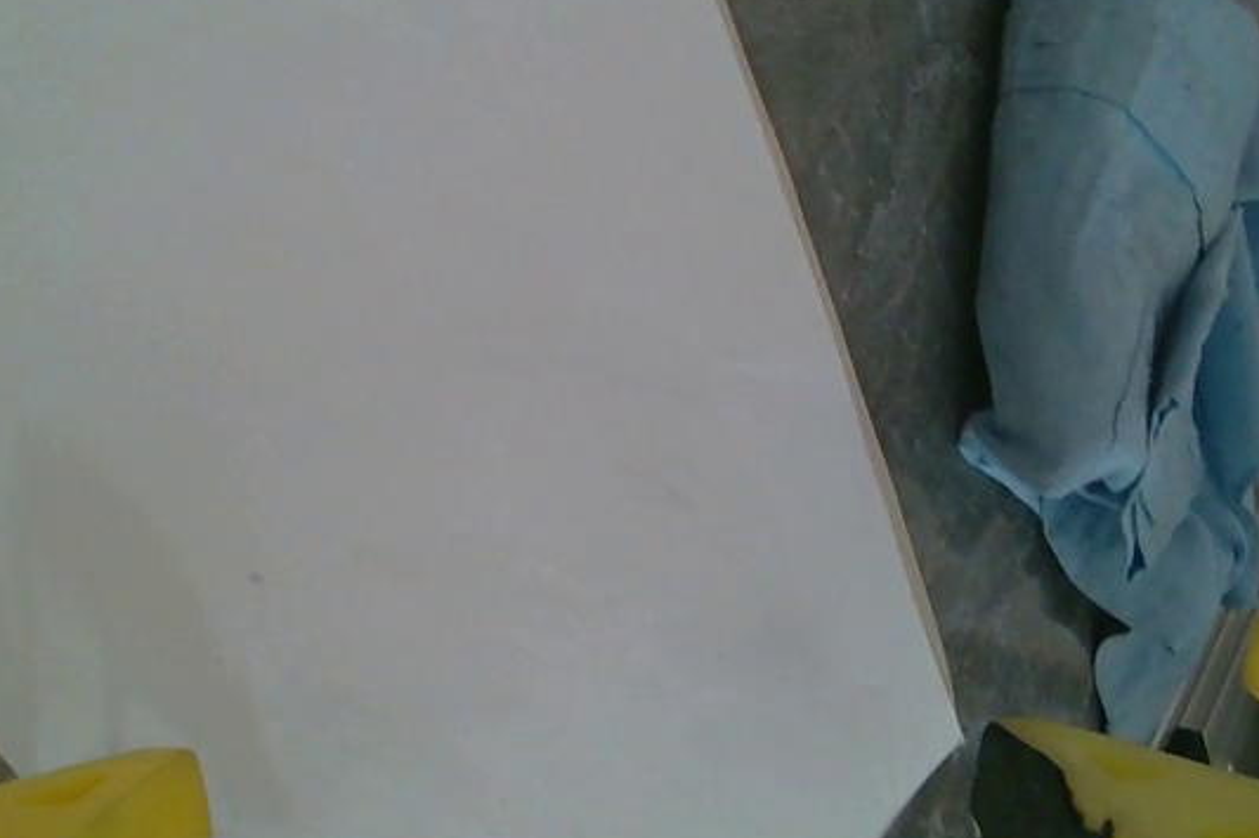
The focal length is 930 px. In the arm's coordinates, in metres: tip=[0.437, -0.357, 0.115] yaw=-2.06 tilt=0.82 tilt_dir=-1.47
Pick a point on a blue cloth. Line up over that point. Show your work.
Blue cloth: at (1130, 326)
Where the gripper would land: (245, 610)
Error right in the picture ≈ 0.259 m
Error up in the picture ≈ 0.055 m
Picture right, in the arm's axes = (cos(yaw), sin(yaw)) = (cos(-2.06), sin(-2.06)) = (-0.470, -0.883)
Picture up, in the arm's axes = (-sin(yaw), cos(yaw)) = (0.883, -0.470)
Move = error right × picture right + error up × picture up = 0.259 × (-0.470, -0.883) + 0.055 × (0.883, -0.470) = (-0.073, -0.255) m
Goal = tip + move = (0.437, -0.357) + (-0.073, -0.255) = (0.364, -0.612) m
Distance to move = √((-0.073)² + (-0.255)²) = 0.265 m
Lined up before moving (within 0.02 m)? 0.265 ≥ 0.02, so no
